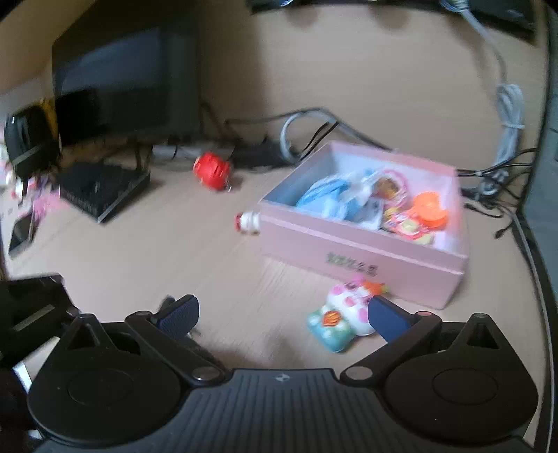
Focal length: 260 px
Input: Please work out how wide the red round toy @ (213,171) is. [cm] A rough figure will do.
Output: roughly 5 centimetres
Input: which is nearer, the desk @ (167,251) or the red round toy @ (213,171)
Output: the desk
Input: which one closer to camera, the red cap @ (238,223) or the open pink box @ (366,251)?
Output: the open pink box
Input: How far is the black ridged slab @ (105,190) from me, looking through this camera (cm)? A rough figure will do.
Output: roughly 37 centimetres
